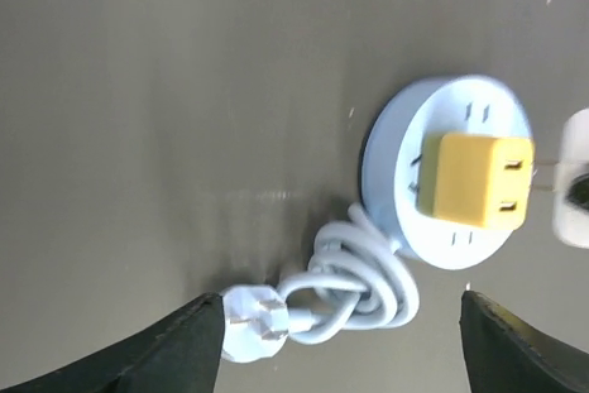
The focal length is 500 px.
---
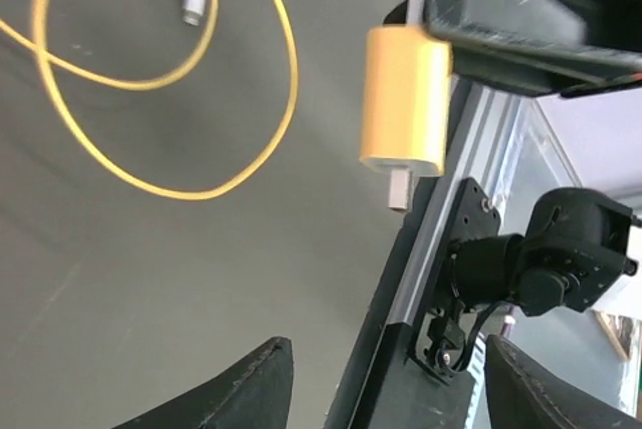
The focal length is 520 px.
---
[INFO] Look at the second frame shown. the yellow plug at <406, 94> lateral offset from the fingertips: 0.6 centimetres right
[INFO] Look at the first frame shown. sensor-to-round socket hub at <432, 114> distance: 23.7 centimetres
